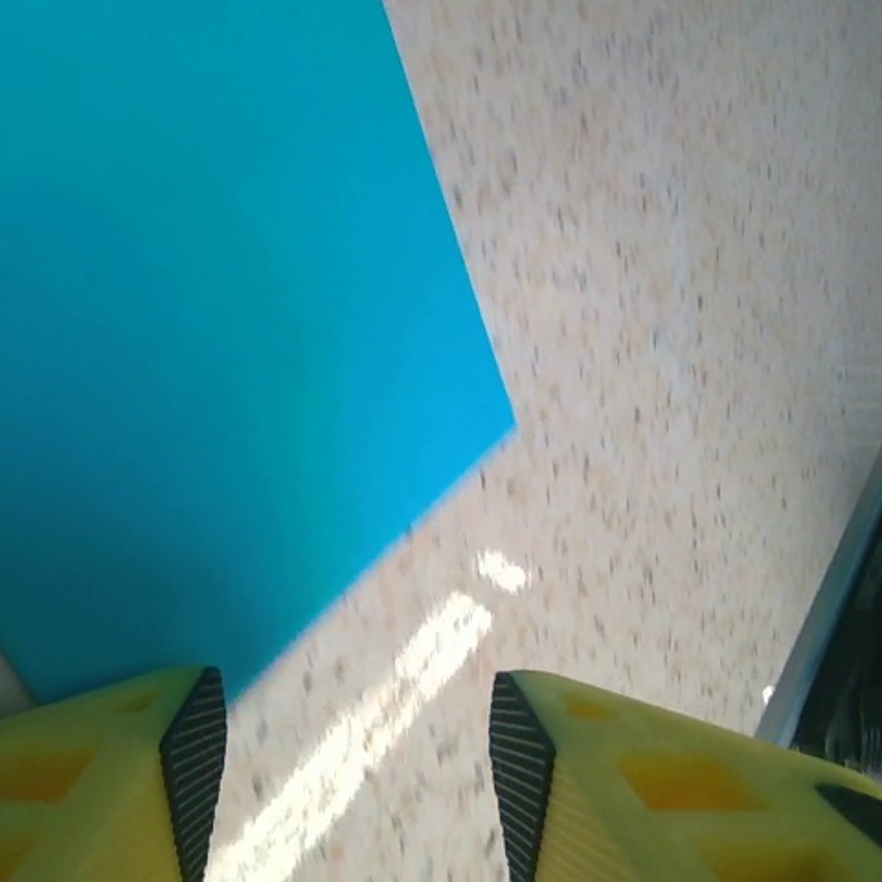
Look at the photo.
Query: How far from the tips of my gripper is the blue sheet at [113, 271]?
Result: 6.3 centimeters
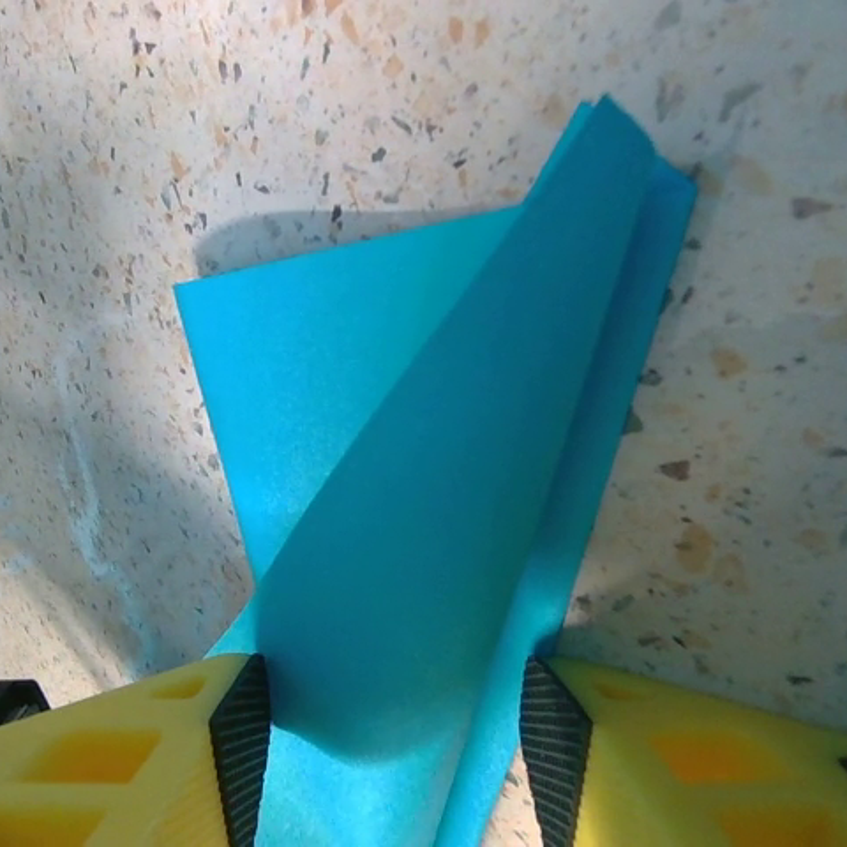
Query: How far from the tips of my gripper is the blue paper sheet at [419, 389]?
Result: 4.5 centimeters
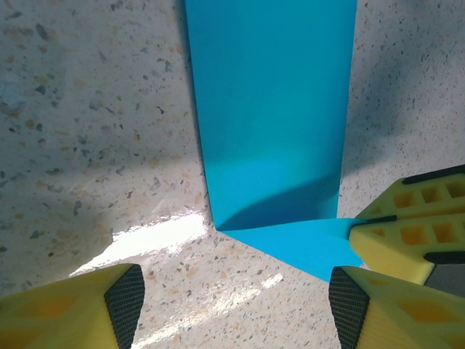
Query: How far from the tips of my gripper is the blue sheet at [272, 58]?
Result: 9.2 centimeters
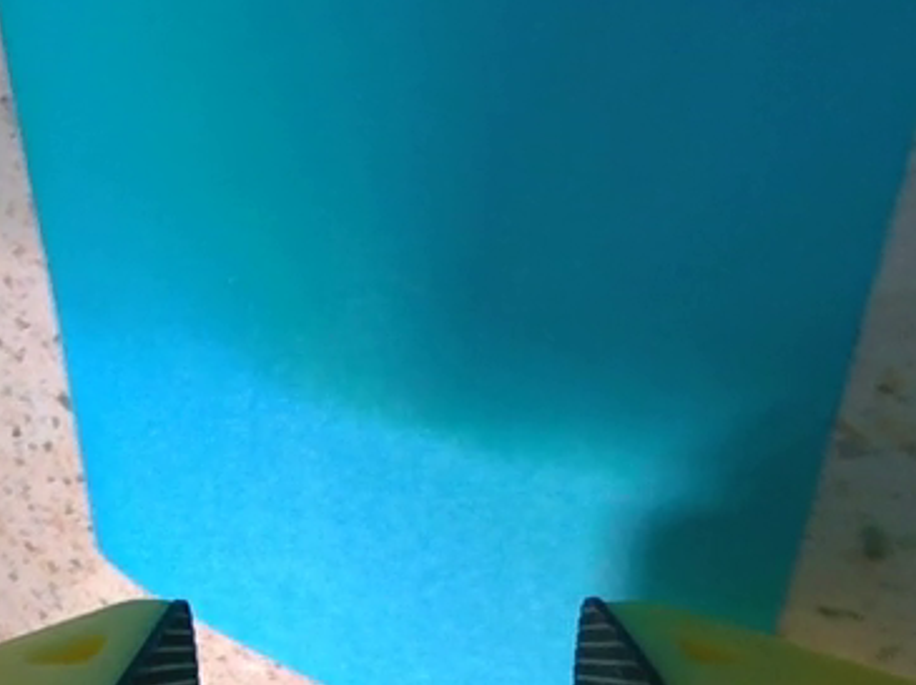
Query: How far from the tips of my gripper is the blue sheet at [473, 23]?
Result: 5.8 centimeters
